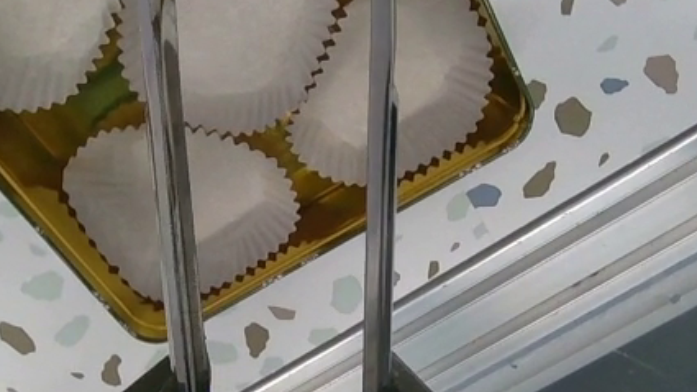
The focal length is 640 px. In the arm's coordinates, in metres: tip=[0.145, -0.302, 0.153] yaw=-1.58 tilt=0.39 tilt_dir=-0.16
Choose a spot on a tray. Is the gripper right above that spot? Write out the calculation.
Tray: pixel (22, 150)
Spot straight below the gripper: (278, 187)
Offset right in the image ≈ -0.092 m
Offset up in the image ≈ 0.018 m
Image right, in the arm's axes = (cos(yaw), sin(yaw)) = (cos(-1.58), sin(-1.58)) = (-0.009, -1.000)
Image up, in the arm's axes = (-sin(yaw), cos(yaw)) = (1.000, -0.009)
Move = offset right · image right + offset up · image up = -0.092 · (-0.009, -1.000) + 0.018 · (1.000, -0.009) = (0.019, 0.092) m
Target = tip + move = (0.145, -0.302) + (0.019, 0.092) = (0.164, -0.210) m
Length of the move = √(0.019² + 0.092²) = 0.094 m
Lined up (within 0.02 m)? 0.094 ≥ 0.02, so no
